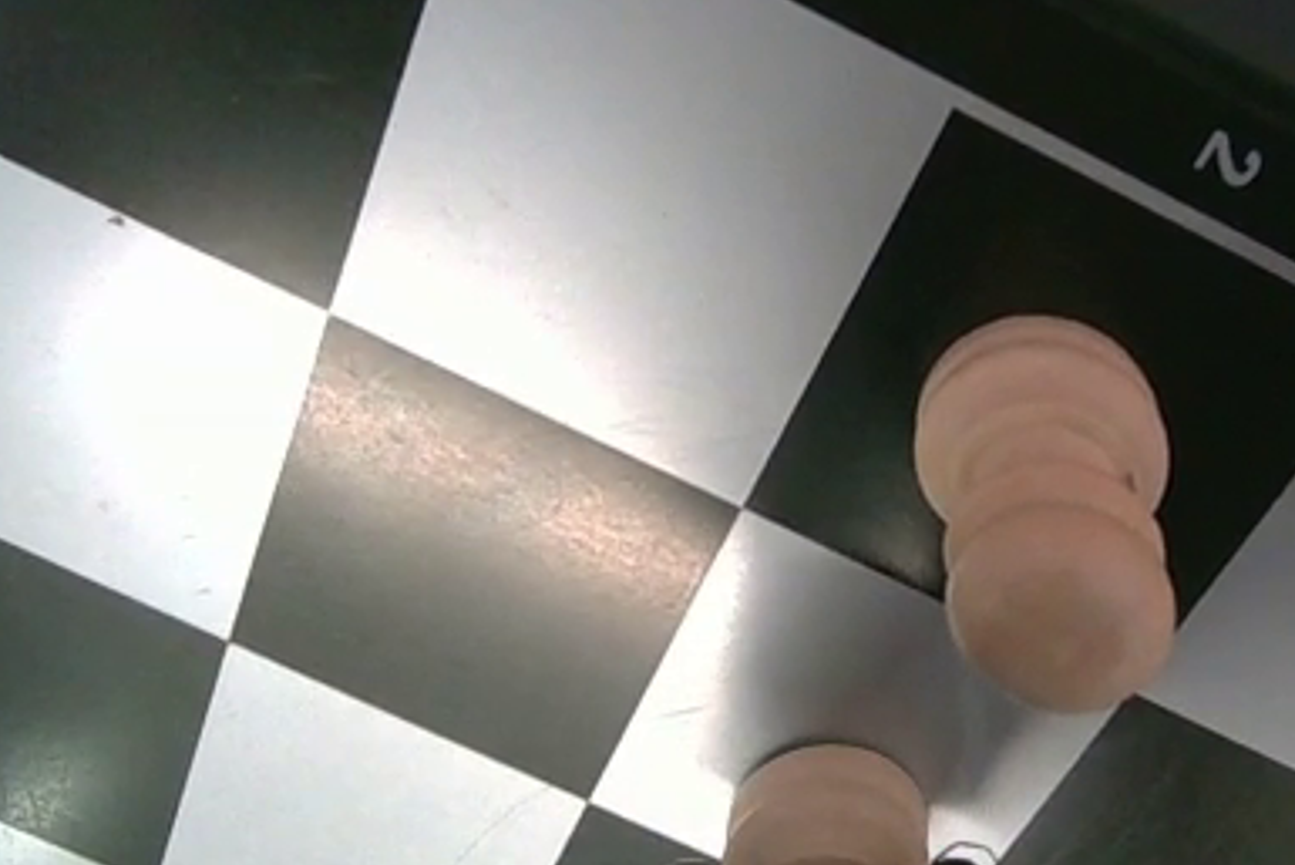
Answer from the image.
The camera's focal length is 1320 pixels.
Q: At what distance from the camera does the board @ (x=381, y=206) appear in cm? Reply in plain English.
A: Approximately 8.7cm.
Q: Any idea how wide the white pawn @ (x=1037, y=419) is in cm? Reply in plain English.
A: 1.1cm or so.
